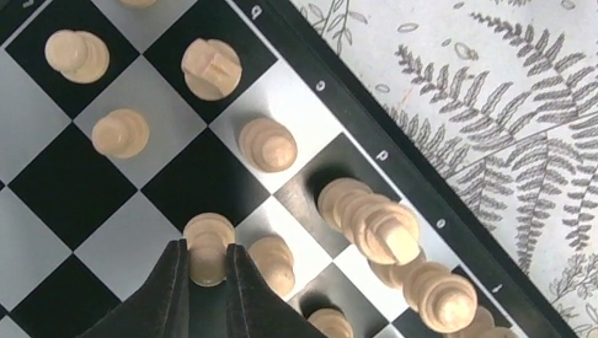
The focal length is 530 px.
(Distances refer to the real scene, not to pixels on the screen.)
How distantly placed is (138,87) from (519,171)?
0.143m

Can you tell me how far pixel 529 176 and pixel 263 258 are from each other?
0.110 meters

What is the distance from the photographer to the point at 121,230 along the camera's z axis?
0.566 ft

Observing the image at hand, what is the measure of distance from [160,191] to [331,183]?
57mm

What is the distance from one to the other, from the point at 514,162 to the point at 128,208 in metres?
0.143

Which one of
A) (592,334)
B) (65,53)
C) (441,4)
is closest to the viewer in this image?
(65,53)

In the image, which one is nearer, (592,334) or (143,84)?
(143,84)

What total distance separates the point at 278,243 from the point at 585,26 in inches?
5.37

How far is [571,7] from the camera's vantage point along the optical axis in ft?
0.678

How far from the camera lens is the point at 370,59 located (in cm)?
19.7

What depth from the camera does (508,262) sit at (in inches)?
7.80

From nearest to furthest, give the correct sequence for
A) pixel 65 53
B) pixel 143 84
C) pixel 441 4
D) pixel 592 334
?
pixel 65 53 → pixel 143 84 → pixel 441 4 → pixel 592 334

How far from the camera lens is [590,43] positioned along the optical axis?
210 mm

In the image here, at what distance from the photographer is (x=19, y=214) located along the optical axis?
16.6 centimetres

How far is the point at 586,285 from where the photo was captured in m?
0.222

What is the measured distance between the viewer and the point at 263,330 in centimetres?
8.5

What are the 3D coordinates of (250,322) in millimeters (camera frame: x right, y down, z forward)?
(-8, 26, 88)

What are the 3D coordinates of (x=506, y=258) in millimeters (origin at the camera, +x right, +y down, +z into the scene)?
(72, 32, 198)

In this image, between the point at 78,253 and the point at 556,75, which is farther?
the point at 556,75

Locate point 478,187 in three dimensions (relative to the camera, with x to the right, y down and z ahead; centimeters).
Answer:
(6.6, 0.7, 21.0)

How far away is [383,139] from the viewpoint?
18.4cm

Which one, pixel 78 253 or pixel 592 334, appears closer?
pixel 78 253
